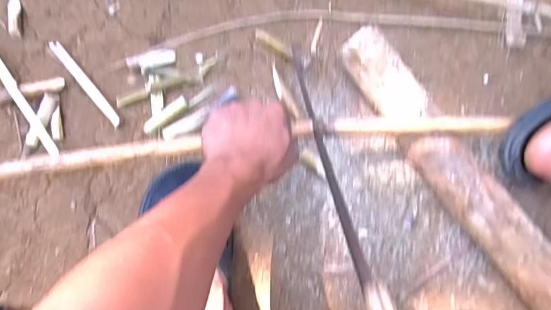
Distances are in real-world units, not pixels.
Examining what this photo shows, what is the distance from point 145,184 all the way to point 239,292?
17.8 centimetres

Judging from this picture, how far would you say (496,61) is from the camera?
58.4cm

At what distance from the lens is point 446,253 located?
543mm

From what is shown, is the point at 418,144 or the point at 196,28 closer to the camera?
the point at 418,144

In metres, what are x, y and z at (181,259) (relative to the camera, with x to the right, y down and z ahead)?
(-0.057, 0.064, 0.263)

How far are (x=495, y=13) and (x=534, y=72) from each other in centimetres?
9.6

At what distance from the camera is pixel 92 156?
0.424 m

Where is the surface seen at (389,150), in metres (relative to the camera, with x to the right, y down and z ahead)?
(0.149, -0.005, 0.559)

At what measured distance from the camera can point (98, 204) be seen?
533 mm

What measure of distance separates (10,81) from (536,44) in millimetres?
697

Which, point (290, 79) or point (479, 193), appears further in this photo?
point (290, 79)

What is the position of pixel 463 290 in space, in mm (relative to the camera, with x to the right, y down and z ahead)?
(236, 170, 538)

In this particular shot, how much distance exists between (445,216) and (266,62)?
30.4 cm

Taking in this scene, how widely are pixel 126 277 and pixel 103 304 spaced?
0.020 meters

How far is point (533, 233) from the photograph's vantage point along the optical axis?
0.494m

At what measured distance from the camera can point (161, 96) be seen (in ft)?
1.803

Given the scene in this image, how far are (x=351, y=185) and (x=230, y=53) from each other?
0.763 ft

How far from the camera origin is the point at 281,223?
0.538 metres

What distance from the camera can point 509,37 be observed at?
0.579m

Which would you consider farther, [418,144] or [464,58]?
[464,58]

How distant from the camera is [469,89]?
1.895 feet
